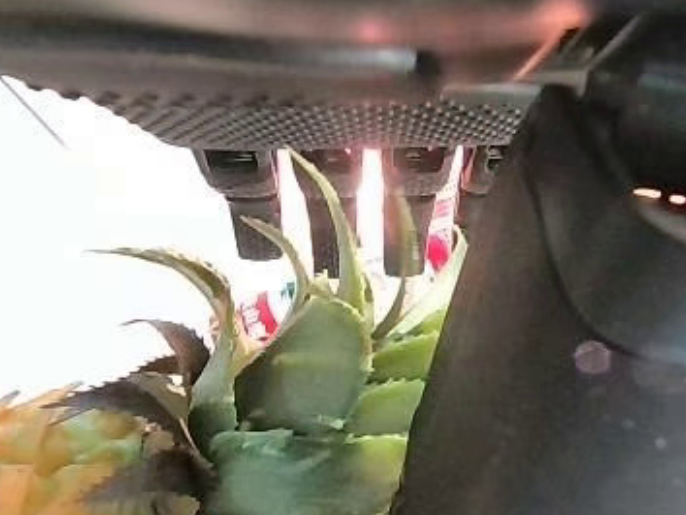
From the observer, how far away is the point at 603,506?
0.198ft

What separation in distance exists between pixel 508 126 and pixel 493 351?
3.9 cm

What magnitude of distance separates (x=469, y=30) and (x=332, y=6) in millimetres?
13

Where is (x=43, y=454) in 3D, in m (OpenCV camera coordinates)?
(-0.056, 0.037, 0.111)

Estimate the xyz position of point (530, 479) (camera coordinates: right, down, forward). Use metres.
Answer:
(0.020, 0.024, 0.062)

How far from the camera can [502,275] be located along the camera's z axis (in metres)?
0.060

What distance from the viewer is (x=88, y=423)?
11.5cm

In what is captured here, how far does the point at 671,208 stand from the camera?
0.167 ft

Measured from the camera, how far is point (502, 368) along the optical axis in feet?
0.199

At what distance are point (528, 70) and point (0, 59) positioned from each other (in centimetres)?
5.3

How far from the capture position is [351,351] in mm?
103

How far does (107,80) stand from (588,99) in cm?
4.9

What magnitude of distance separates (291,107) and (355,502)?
64 millimetres

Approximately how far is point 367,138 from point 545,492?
56 mm

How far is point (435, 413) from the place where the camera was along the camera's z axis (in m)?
0.072

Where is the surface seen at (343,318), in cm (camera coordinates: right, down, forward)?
(0.0, 1.1, 10.2)

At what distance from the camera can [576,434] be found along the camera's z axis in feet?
0.189

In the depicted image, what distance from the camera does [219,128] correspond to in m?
0.089
